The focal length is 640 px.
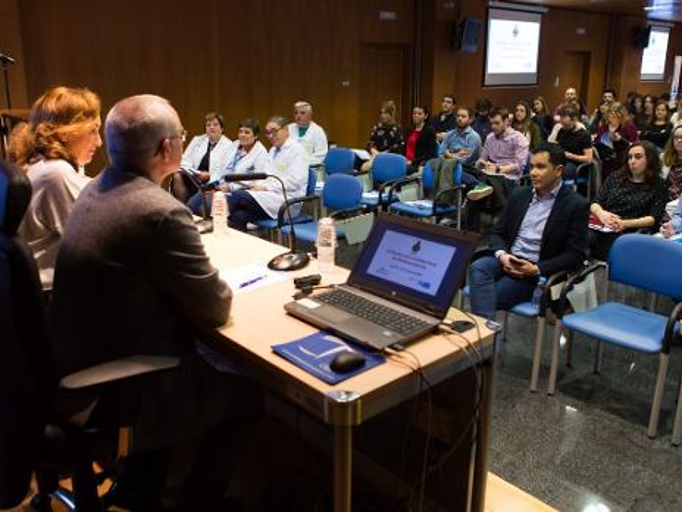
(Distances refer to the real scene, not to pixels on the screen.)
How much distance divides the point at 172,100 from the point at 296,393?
6202mm

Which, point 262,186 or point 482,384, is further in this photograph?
point 262,186

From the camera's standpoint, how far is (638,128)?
331 inches

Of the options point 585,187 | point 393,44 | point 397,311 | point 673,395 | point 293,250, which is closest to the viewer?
point 397,311

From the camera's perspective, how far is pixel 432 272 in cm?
175

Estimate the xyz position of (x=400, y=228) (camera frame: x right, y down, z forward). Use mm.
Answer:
(175, -80, 1889)

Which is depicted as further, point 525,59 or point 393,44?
point 525,59

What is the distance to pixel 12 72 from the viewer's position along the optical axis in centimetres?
577

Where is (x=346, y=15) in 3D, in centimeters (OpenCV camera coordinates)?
(7, -321, 857)

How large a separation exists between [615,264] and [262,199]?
2515mm

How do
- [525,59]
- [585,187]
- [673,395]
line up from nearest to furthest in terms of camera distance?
1. [673,395]
2. [585,187]
3. [525,59]

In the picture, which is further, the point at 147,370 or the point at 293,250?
the point at 293,250

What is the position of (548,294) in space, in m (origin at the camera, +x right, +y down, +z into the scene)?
(0.97, 0.18, 3.01)

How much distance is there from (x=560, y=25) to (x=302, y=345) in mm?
12633

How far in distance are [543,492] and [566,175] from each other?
4398 mm

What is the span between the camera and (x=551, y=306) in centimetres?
305

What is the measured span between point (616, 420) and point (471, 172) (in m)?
3.65

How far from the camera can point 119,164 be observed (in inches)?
64.1

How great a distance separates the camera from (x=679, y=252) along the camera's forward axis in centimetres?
294

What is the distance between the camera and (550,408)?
9.68 feet

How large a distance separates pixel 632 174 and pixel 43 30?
5.28 metres

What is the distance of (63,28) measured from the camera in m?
6.15

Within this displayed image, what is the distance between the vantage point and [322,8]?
8.27m
